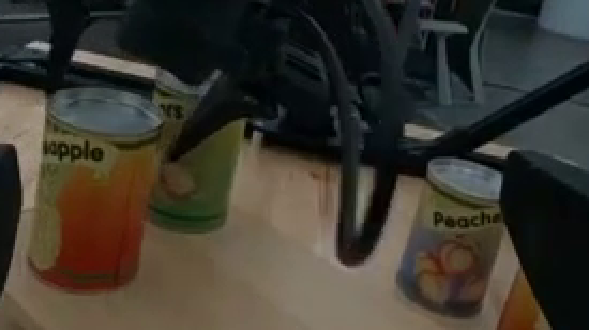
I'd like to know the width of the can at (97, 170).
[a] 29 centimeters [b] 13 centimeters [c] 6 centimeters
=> [c] 6 centimeters
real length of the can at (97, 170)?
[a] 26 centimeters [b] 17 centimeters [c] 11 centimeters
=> [c] 11 centimeters
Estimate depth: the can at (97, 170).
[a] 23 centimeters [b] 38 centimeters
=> [b] 38 centimeters
